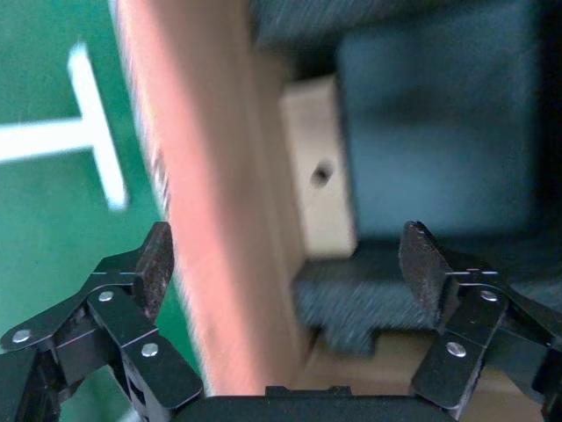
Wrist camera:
farther of the spot at (x=368, y=194) and the spot at (x=407, y=36) = spot at (x=368, y=194)
distance camera to the spot at (x=414, y=333) (centimetres) = 39.3
the spot at (x=392, y=403) camera distance (centimetres) = 7.6
3D distance between the spot at (x=414, y=333) and the spot at (x=392, y=403) (centimetres) = 34.7
the spot at (x=372, y=181) depth (from camera) (centimetres) = 39.5
